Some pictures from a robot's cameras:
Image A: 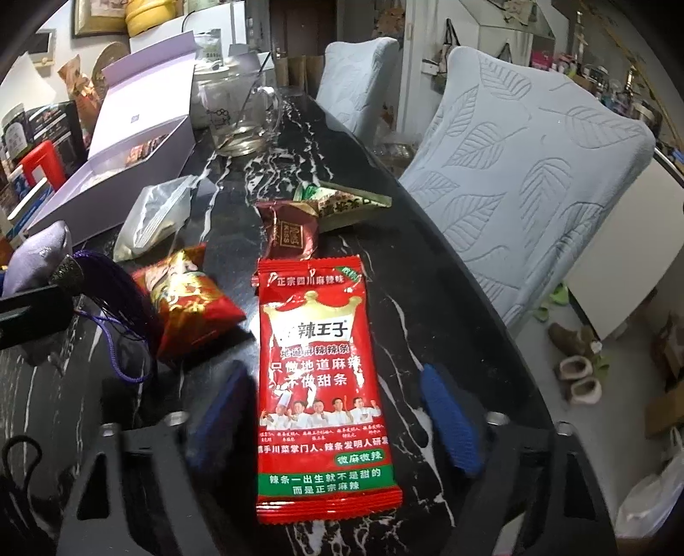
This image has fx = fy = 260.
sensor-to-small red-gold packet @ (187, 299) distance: 0.115 meters
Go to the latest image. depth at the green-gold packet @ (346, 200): 0.172 meters
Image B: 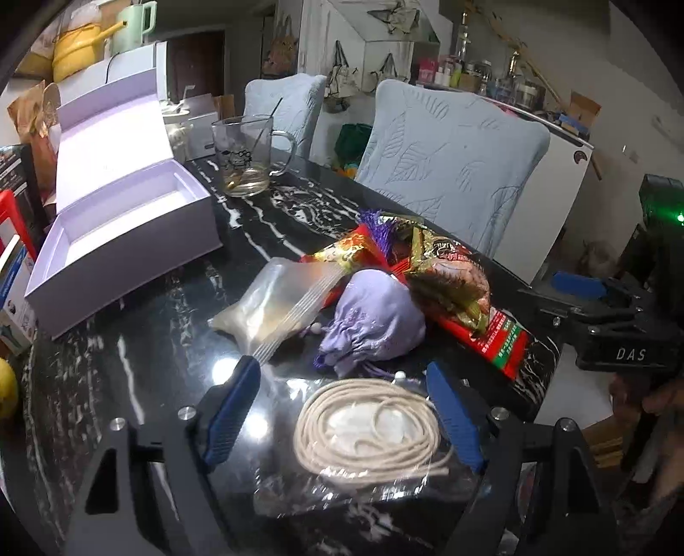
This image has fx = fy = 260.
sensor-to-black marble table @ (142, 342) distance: 0.159 meters
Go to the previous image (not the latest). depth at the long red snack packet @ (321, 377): 0.109 meters
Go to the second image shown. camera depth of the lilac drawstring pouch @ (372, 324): 0.151 meters
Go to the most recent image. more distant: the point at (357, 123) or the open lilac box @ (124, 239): The point at (357, 123)
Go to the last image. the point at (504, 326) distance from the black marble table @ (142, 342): 0.291 meters
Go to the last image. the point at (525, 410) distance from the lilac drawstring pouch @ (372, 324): 0.134 meters
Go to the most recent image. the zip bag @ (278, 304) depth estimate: 0.153 meters
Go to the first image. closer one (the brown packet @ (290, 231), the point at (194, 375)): The point at (194, 375)
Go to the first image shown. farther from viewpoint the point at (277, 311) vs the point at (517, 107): The point at (517, 107)
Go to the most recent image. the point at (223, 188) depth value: 0.334 meters
